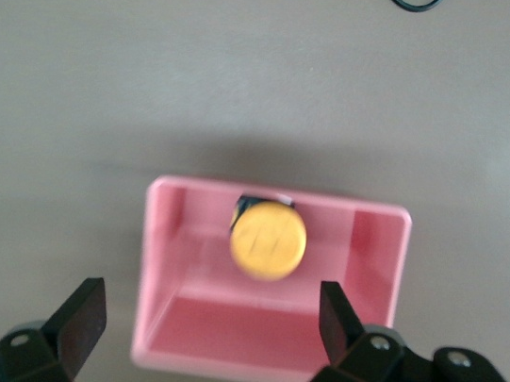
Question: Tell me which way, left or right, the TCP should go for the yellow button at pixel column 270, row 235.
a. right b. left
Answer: a

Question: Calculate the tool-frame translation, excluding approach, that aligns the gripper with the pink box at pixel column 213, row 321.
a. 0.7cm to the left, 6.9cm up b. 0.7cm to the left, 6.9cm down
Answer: b

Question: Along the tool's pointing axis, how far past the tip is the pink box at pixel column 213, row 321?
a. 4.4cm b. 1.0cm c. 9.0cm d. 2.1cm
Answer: c

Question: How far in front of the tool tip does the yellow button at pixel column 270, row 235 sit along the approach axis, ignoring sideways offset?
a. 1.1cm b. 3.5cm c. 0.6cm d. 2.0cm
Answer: b

